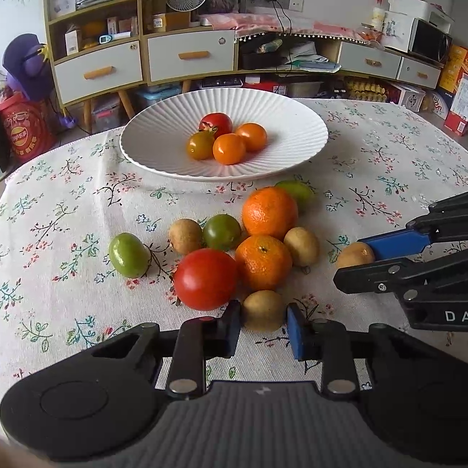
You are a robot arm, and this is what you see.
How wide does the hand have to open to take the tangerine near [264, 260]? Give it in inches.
Maybe 1.4 in.
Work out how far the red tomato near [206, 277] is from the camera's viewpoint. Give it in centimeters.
Approximately 14.5 cm.
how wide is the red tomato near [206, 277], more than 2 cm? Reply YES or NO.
YES.
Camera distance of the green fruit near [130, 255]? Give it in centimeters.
The green fruit near [130, 255] sits about 16.3 cm away.
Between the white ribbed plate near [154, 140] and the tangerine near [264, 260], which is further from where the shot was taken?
Looks like the white ribbed plate.
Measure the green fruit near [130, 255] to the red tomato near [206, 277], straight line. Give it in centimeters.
I'd say 6.0 cm.
